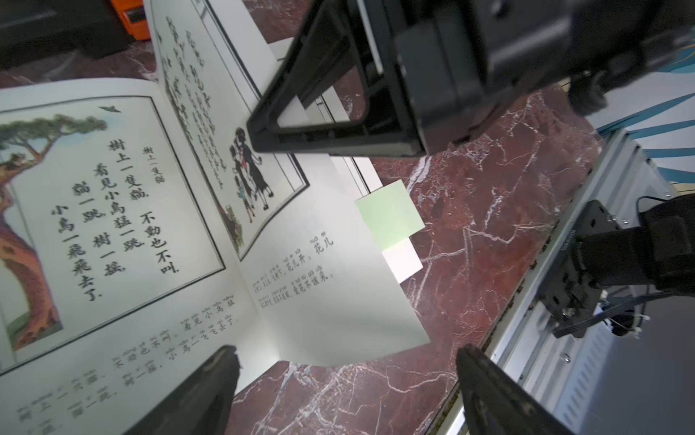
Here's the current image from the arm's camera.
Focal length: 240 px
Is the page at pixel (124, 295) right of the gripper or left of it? Left
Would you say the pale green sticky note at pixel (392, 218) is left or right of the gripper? Right
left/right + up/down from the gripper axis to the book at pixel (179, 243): Left by 14.1cm, then down by 2.4cm
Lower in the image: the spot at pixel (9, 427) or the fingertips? The spot at pixel (9, 427)
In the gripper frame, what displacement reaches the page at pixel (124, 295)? Left by 17.0cm, then down by 4.6cm, then forward by 7.8cm
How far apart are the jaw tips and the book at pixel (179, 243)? 18.1cm
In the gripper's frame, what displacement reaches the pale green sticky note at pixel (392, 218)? Right by 5.2cm, then down by 3.8cm, then forward by 18.2cm
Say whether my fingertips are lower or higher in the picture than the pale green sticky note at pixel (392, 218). Lower
